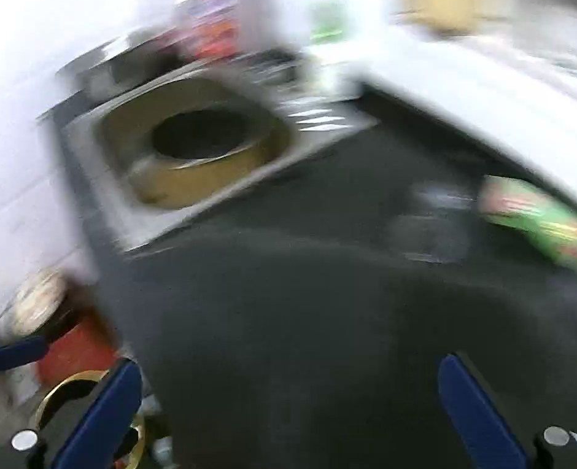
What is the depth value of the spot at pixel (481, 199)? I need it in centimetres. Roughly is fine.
45 cm

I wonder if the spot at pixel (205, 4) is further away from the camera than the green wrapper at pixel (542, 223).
yes

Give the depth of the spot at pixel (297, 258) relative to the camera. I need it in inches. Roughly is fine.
16 in

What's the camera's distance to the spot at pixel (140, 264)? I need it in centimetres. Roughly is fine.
43 cm

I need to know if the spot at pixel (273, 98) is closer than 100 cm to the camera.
yes

